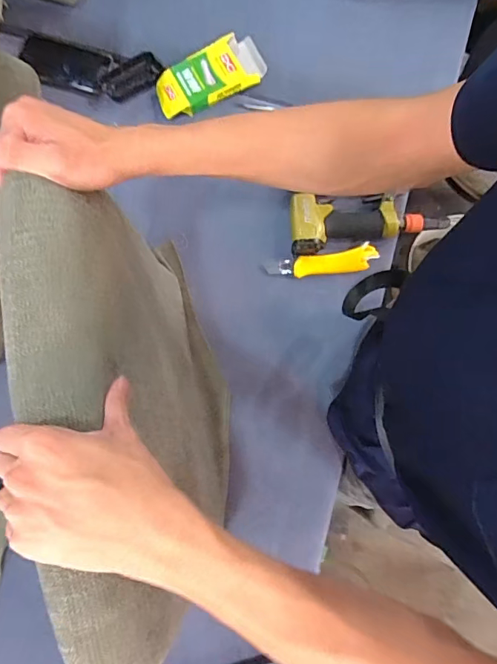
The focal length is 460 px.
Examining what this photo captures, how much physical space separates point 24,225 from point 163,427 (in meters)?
0.239

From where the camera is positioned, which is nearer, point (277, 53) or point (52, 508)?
point (52, 508)

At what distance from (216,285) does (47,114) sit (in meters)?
0.411

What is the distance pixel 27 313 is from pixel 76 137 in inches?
5.88

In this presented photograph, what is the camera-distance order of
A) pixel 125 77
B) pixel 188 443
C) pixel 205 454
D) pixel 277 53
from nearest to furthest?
pixel 188 443, pixel 205 454, pixel 125 77, pixel 277 53

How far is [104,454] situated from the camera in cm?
29.5

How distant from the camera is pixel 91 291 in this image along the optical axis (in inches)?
14.48

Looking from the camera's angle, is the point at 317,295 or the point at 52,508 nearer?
the point at 52,508

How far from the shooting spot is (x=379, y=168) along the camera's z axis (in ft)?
1.244

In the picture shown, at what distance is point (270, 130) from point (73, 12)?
69.7cm

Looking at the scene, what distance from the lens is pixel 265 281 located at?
2.462ft

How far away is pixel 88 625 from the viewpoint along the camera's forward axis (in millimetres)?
296

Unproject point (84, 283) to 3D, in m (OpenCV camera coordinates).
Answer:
(-0.129, -0.038, 0.361)

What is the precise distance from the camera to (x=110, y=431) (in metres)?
0.327

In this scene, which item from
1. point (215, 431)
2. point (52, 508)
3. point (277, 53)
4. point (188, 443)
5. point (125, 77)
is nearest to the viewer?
point (52, 508)

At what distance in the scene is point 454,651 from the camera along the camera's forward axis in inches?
11.69

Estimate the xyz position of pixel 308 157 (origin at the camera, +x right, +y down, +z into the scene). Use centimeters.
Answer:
(5.0, -14.8, 38.7)

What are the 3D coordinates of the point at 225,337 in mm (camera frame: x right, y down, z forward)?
(-37, 9, 742)

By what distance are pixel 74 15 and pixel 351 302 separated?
29.08 inches

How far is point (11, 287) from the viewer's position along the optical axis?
334mm

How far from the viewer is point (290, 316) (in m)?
0.749

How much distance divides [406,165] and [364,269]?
380 mm
